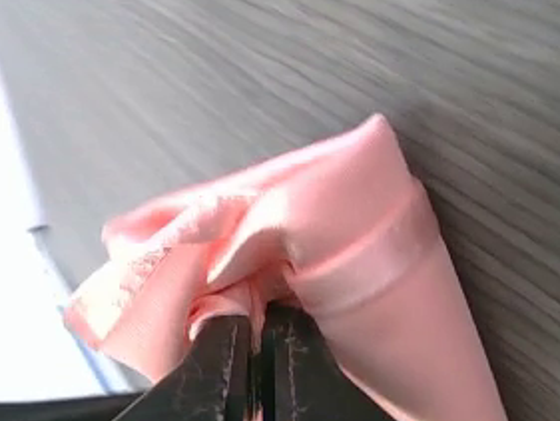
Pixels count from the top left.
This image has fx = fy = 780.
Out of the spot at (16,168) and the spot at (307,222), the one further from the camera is the spot at (16,168).
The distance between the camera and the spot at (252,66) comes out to 6.8in.
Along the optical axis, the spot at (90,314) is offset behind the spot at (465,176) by 0.9in.
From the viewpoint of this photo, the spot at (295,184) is 5.1in away.
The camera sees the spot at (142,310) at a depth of 5.3in.
